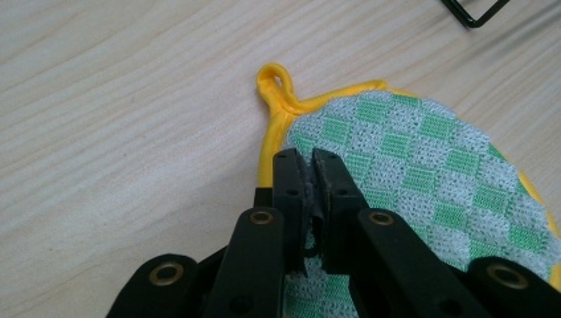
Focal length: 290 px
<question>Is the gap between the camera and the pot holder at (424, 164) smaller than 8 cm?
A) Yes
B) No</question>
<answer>B)</answer>
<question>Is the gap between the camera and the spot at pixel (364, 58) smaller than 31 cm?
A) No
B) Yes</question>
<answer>B)</answer>
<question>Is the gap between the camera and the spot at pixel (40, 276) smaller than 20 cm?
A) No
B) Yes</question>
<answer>B)</answer>
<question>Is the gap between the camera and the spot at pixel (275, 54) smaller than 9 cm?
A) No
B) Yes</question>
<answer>A)</answer>
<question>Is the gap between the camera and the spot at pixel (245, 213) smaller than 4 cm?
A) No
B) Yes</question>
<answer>A)</answer>
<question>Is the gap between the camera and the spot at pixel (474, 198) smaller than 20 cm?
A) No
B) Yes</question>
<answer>B)</answer>
